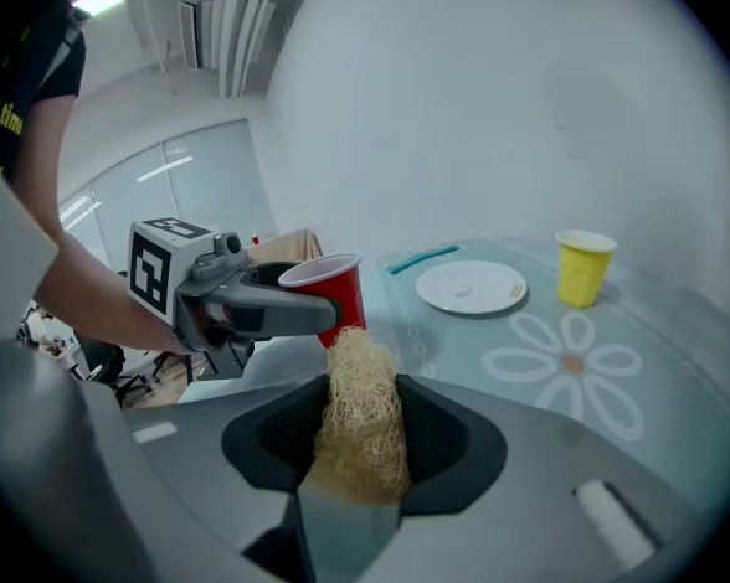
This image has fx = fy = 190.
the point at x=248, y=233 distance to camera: 211.4 centimetres
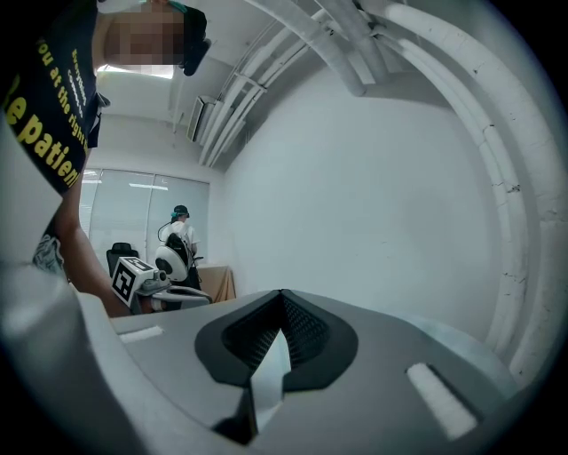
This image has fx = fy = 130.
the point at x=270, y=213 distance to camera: 130.7 centimetres
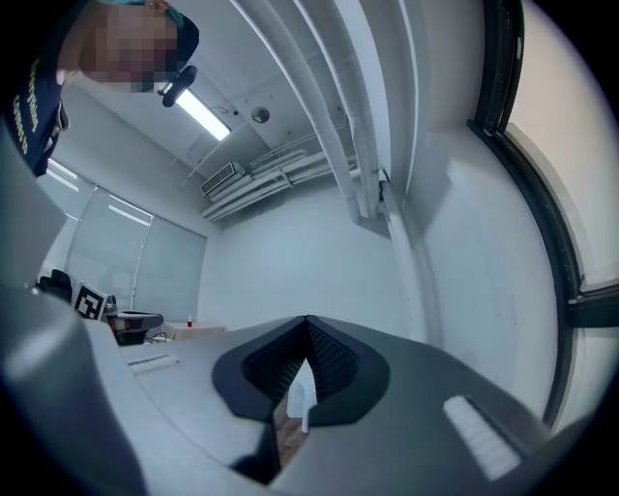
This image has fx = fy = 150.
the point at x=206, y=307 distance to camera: 225.7 centimetres
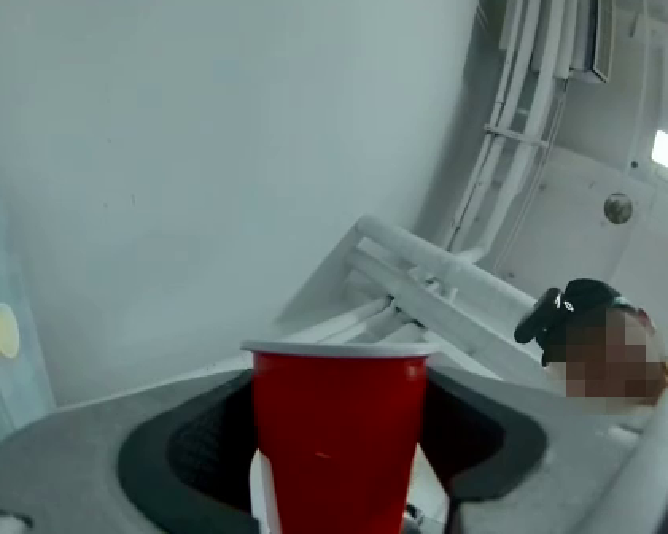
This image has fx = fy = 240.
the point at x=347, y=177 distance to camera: 102.2 centimetres
